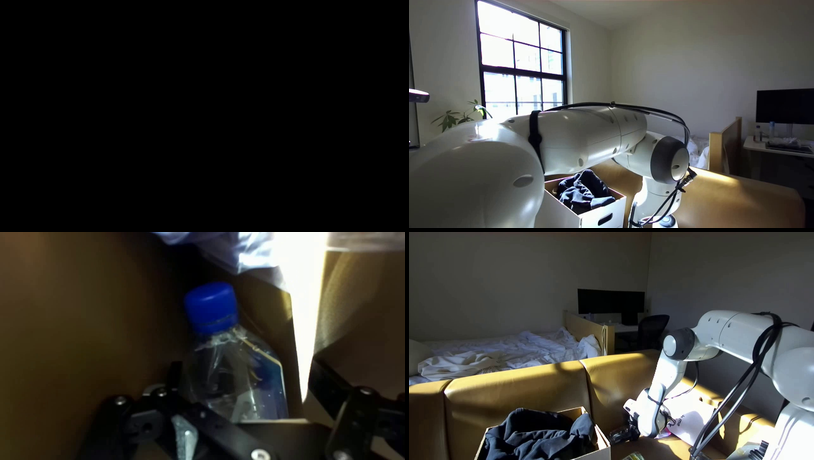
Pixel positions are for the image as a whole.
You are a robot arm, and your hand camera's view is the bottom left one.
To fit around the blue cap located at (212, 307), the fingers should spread 3 cm.
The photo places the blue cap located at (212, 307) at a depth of 13 cm.
